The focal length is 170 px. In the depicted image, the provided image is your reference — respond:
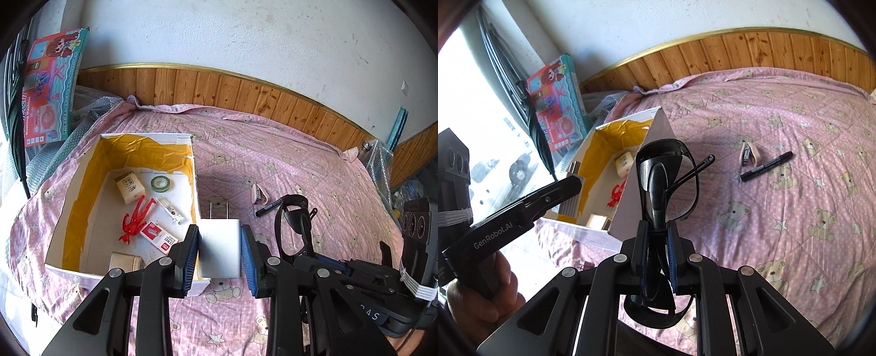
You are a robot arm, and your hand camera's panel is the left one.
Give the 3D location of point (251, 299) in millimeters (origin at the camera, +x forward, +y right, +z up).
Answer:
(252, 59, -209)

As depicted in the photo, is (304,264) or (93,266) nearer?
(304,264)

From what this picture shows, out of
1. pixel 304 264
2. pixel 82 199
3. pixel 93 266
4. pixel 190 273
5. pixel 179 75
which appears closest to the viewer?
pixel 190 273

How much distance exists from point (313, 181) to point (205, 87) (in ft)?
1.900

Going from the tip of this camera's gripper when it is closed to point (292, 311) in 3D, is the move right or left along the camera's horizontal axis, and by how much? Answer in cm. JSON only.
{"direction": "right", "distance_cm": 2.8}

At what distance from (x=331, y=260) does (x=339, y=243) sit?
34.9 cm

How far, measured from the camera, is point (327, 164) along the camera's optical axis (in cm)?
68.7

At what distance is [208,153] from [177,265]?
475 millimetres

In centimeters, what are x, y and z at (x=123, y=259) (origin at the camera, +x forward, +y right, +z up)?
(21.8, -15.2, -11.7)

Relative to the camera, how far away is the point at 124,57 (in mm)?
489

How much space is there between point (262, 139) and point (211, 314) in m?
0.655

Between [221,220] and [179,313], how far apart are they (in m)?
0.221

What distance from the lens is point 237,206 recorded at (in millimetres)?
407

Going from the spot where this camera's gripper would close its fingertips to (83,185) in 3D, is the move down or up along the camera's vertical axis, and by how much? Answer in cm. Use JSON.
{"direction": "up", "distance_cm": 3.6}

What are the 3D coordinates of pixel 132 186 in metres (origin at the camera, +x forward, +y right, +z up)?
(0.348, -0.197, -0.002)

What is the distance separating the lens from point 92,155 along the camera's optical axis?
0.285 metres

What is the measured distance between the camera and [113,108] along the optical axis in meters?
0.506

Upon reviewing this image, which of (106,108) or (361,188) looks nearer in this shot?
(106,108)

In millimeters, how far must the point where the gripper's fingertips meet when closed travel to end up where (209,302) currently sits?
200

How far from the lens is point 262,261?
0.080 metres

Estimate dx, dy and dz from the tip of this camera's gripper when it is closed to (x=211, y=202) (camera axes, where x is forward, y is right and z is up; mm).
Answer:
(268, -18, -7)

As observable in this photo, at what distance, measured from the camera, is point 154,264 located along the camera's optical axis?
2.98 inches

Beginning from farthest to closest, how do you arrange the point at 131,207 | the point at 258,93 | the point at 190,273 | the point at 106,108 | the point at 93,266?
the point at 258,93
the point at 106,108
the point at 131,207
the point at 93,266
the point at 190,273

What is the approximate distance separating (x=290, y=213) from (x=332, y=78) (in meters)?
0.820

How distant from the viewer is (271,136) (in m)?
0.726

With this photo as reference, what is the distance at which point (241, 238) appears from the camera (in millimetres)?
115
